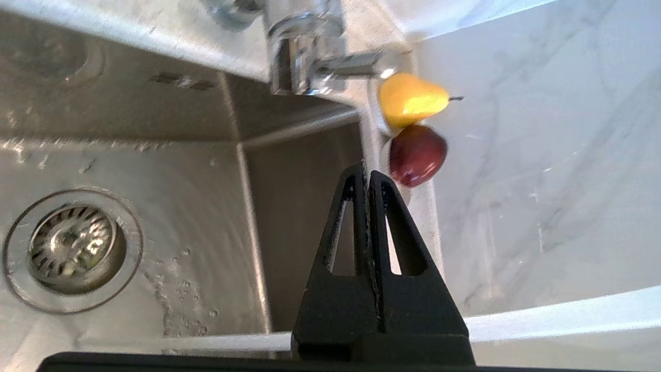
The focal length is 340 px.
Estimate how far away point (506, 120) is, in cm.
50.5
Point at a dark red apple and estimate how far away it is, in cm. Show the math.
Pixel: (417, 154)
Edges: (392, 138), (436, 172)
Apparent span = √((436 - 392)² + (172 - 138)²) = 56 px
Actual span ≈ 8.0 cm
Distance = focal length · actual span / apparent span = 340 · 8.0 / 56 = 48.6 cm
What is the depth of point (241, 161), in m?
0.553
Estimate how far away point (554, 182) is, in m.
0.482
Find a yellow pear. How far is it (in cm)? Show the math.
Pixel: (410, 98)
Edges: (381, 110), (436, 84)
Apparent span = √((436 - 381)² + (110 - 84)²) = 61 px
Actual span ≈ 8.7 cm
Distance = focal length · actual span / apparent span = 340 · 8.7 / 61 = 48.5 cm
